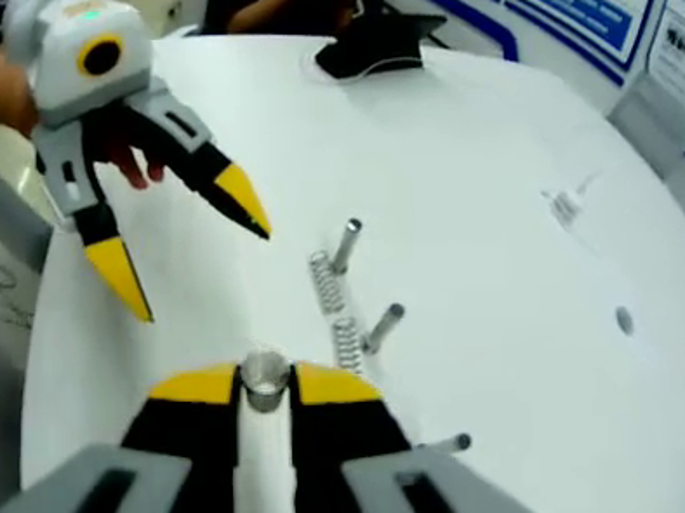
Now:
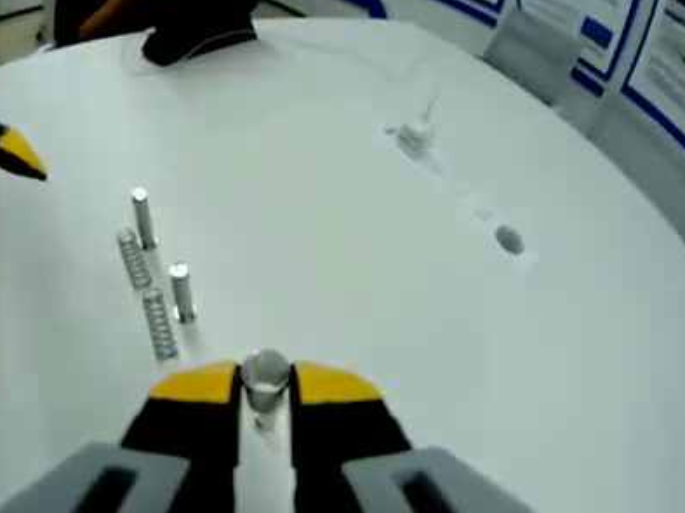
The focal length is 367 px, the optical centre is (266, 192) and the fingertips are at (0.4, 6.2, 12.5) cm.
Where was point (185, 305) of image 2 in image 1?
[375, 338]
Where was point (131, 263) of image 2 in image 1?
[322, 285]
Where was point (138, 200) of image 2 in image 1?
[351, 230]
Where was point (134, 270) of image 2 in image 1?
[325, 292]
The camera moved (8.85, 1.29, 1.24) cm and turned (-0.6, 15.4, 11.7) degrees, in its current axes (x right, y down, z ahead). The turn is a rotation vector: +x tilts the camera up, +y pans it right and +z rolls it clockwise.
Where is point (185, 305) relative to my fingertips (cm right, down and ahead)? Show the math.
Same point in image 1: (375, 338)
Lens distortion: too large to triangulate
Depth ≈ 23.4 cm
Right of the camera ≈ -5.5 cm
Down from the camera ≈ 7.6 cm
Offset = (right, down, depth) - fingertips = (-5.5, 7.6, 23.4) - (0.4, 6.2, 12.5) = (-5.9, 1.4, 10.9) cm
Between the fingers? no
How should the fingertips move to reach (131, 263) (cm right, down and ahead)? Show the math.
Same point in image 1: (322, 285)
Lens distortion: too large to triangulate
Depth ≈ 27.3 cm
Right of the camera ≈ -10.7 cm
Down from the camera ≈ 5.6 cm
Offset = (right, down, depth) - fingertips = (-10.7, 5.6, 27.3) - (0.4, 6.2, 12.5) = (-11.1, -0.6, 14.8) cm
Between the fingers? no
